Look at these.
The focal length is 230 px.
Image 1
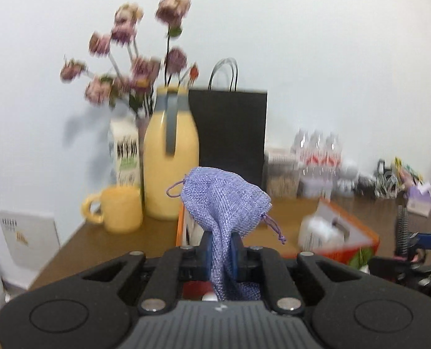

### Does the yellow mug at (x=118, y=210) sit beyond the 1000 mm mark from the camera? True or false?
false

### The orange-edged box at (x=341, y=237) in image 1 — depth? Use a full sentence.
Relative to the camera, the orange-edged box at (x=341, y=237) in image 1 sits at a depth of 349 mm.

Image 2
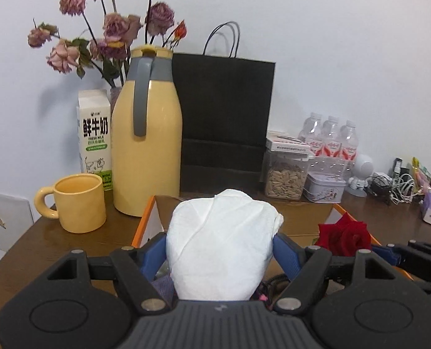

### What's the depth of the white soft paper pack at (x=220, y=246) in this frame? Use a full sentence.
The camera sees the white soft paper pack at (x=220, y=246) at a depth of 122 mm.

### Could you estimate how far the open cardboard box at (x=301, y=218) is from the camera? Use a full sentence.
From the viewpoint of this photo, the open cardboard box at (x=301, y=218) is 394 mm away.

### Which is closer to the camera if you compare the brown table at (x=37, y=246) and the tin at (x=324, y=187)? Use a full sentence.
From the camera's viewpoint, the closer of the brown table at (x=37, y=246) and the tin at (x=324, y=187) is the brown table.

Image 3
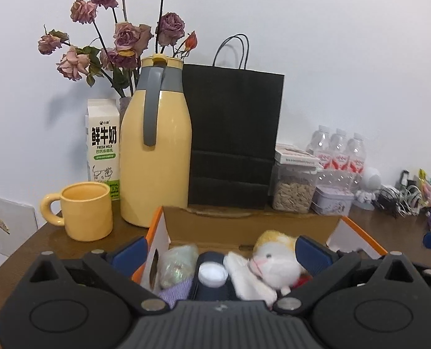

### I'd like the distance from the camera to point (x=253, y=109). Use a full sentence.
From where the picture was taken, point (x=253, y=109) is about 503 mm away.

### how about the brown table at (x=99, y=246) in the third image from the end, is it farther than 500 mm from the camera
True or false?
false

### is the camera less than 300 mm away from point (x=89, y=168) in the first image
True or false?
false

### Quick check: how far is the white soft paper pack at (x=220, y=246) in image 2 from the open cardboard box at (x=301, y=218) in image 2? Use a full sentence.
Measured in 3D, the distance from the white soft paper pack at (x=220, y=246) in image 2 to the open cardboard box at (x=301, y=218) in image 2 is 314 mm.

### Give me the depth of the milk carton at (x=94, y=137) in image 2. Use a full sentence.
The distance from the camera to the milk carton at (x=94, y=137) in image 2 comes out to 455 mm.

